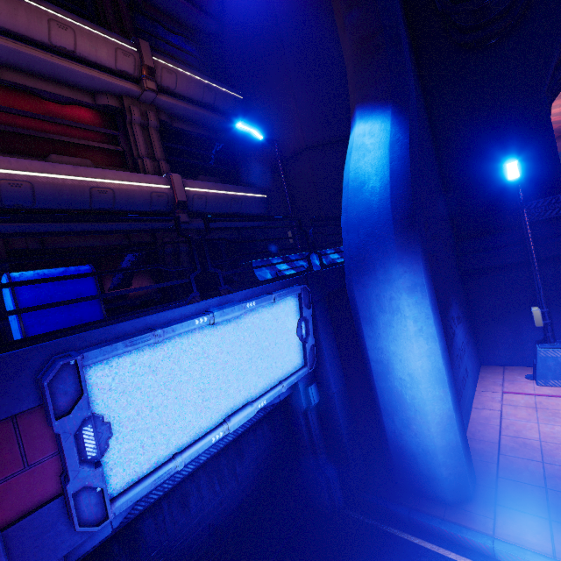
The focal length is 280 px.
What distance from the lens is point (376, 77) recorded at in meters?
7.11

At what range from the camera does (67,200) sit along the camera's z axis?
24.3ft

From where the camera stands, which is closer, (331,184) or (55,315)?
(55,315)

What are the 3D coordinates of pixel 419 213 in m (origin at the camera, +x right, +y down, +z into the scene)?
(2.73, -1.32, 5.51)

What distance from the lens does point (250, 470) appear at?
196 inches

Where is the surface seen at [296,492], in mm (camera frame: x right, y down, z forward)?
(331, 4322, 5727)

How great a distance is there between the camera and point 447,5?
7.30 meters

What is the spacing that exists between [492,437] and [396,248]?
5204 mm

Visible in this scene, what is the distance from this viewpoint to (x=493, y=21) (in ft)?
25.9

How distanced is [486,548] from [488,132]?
35.3ft

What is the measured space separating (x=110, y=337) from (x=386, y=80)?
26.4 feet

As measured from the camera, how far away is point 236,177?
13.6 metres

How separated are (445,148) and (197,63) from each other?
11577 millimetres

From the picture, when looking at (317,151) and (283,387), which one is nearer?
(283,387)

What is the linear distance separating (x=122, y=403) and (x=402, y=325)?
445 cm

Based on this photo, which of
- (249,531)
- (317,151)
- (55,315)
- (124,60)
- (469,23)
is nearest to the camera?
(55,315)

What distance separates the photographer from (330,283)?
633 centimetres

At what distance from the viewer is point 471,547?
4.48 m

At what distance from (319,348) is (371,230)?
258 cm

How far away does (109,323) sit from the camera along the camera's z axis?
3088mm

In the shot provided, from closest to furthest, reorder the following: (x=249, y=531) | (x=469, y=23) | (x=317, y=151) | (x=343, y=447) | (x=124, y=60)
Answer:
(x=249, y=531) < (x=343, y=447) < (x=469, y=23) < (x=124, y=60) < (x=317, y=151)

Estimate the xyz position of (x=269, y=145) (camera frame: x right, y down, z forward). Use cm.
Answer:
(-50, -613, 1270)

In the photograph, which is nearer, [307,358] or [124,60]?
[307,358]
